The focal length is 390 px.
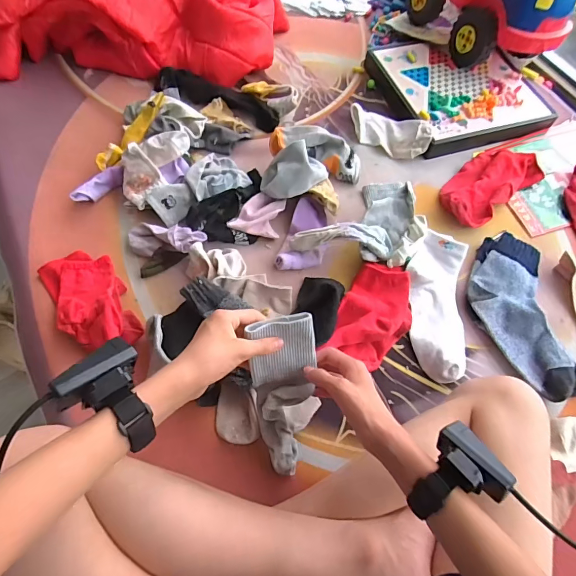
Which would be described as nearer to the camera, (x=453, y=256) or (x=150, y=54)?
(x=453, y=256)

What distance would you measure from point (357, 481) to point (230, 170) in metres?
0.528

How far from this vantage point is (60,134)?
0.717 m

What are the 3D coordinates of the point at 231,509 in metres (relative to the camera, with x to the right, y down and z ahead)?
(-0.058, 0.228, 0.406)

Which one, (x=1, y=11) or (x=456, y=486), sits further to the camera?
(x=1, y=11)

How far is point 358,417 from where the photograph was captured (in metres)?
0.392

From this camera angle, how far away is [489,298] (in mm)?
609

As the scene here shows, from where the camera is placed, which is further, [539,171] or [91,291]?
[539,171]

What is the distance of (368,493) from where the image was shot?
45.3cm

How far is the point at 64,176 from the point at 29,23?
1.093 ft

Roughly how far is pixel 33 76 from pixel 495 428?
101.4 centimetres

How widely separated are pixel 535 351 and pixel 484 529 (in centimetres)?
34.5

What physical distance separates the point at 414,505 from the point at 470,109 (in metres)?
0.720

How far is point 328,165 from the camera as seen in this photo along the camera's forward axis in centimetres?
71.5

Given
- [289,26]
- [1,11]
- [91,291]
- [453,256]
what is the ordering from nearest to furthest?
[91,291] < [453,256] < [1,11] < [289,26]

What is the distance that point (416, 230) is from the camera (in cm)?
64.2

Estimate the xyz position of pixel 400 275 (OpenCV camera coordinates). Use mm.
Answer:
(173, -19, 604)

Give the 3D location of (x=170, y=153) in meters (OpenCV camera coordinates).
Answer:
(-0.192, -0.220, 0.644)

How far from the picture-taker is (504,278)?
629 mm

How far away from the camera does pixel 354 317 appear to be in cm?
57.9

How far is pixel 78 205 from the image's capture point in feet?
2.171

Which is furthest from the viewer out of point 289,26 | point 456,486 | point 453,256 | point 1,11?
point 289,26

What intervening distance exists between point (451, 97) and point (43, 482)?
0.872 meters
